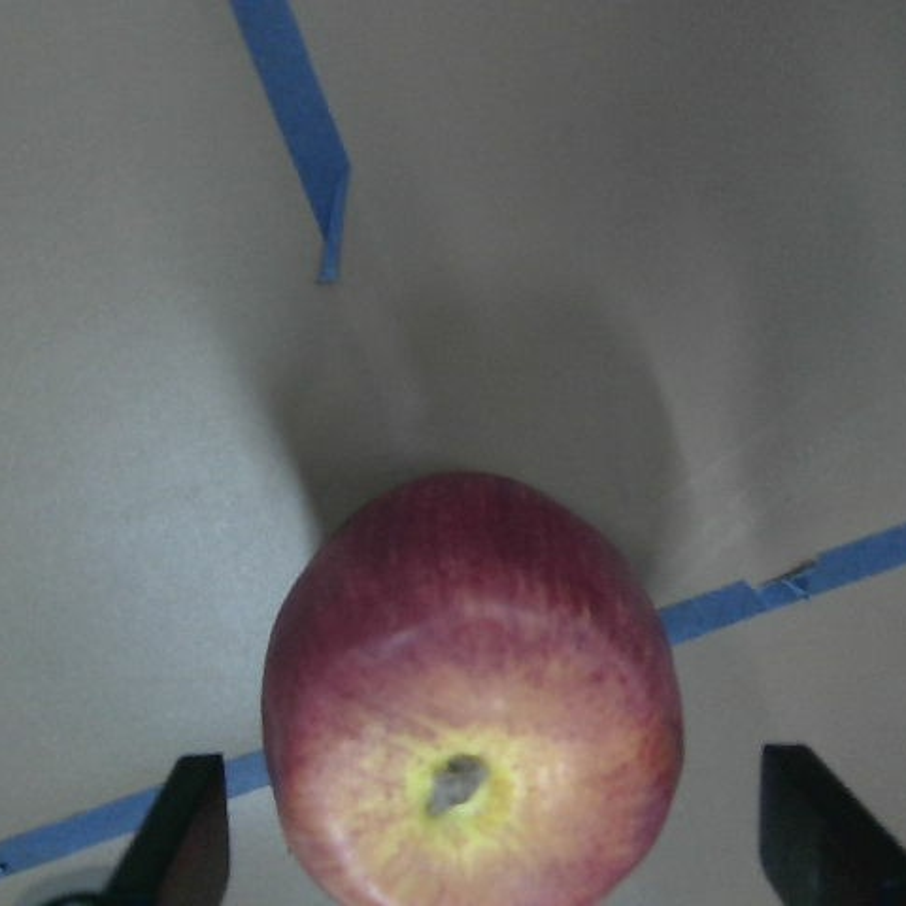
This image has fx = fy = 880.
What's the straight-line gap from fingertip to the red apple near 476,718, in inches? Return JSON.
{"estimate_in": 1.4}
